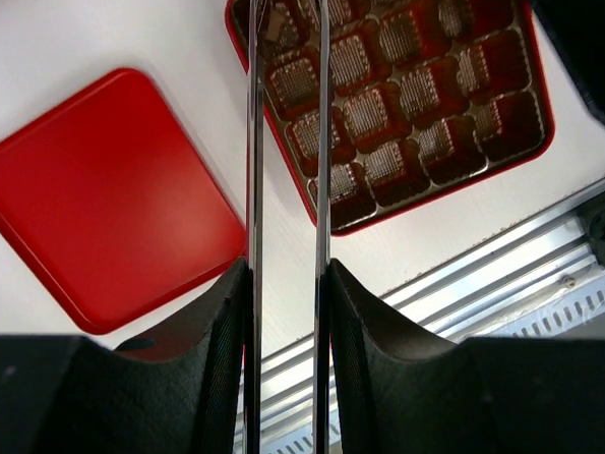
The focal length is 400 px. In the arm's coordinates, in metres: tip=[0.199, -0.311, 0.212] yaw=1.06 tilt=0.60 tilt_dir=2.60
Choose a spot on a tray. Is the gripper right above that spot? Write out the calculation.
Tray: at (440, 102)
Going straight down, the gripper lands at: (284, 179)
Error right in the image ≈ 0.121 m
Error up in the image ≈ 0.063 m
Image right, in the arm's axes = (cos(yaw), sin(yaw)) = (cos(1.06), sin(1.06)) = (0.489, 0.872)
Image up, in the arm's axes = (-sin(yaw), cos(yaw)) = (-0.872, 0.489)
Move = error right × image right + error up × image up = 0.121 × (0.489, 0.872) + 0.063 × (-0.872, 0.489) = (0.004, 0.136) m
Target = tip + move = (0.199, -0.311) + (0.004, 0.136) = (0.203, -0.175) m
Length of the move = √(0.004² + 0.136²) = 0.136 m
Lined up (within 0.02 m)? 0.136 ≥ 0.02, so no
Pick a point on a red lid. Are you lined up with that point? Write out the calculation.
Red lid: at (102, 193)
Going straight down, the gripper lands at: (284, 179)
Error right in the image ≈ -0.155 m
Error up in the image ≈ -0.011 m
Image right, in the arm's axes = (cos(yaw), sin(yaw)) = (cos(1.06), sin(1.06)) = (0.489, 0.872)
Image up, in the arm's axes = (-sin(yaw), cos(yaw)) = (-0.872, 0.489)
Move = error right × image right + error up × image up = -0.155 × (0.489, 0.872) + (-0.011) × (-0.872, 0.489) = (-0.066, -0.141) m
Target = tip + move = (0.199, -0.311) + (-0.066, -0.141) = (0.133, -0.452) m
Length of the move = √((-0.066)² + (-0.141)²) = 0.156 m
Lined up (within 0.02 m)? 0.156 ≥ 0.02, so no
